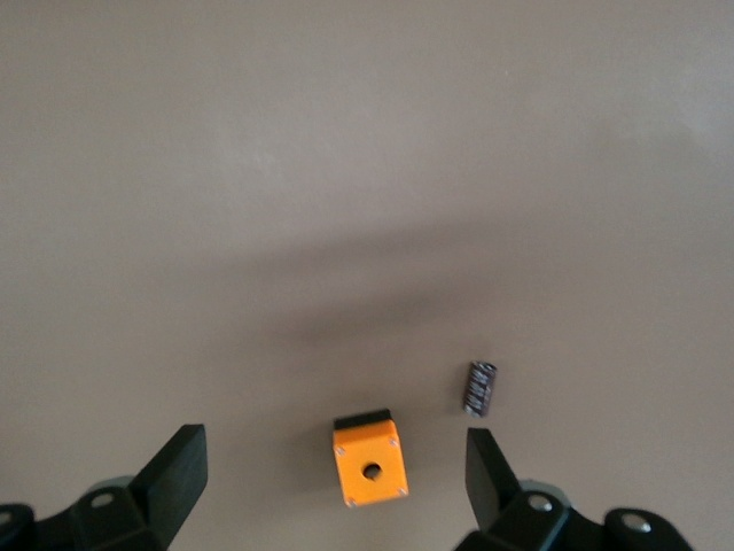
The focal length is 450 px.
[INFO] distance from camera to the point at x=631, y=426: 58.9 centimetres
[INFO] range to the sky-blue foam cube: Sky-blue foam cube not found
[INFO] sensor-to-orange cube distance: 50.5 centimetres
[INFO] the point at x=118, y=273 camera range: 49.2 centimetres
